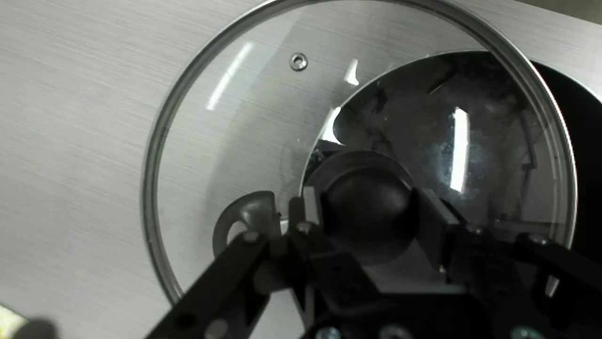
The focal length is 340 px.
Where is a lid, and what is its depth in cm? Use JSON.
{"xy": [329, 73], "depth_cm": 37.0}
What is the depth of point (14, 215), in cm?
44.8
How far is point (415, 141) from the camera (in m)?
0.21
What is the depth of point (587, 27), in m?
0.33
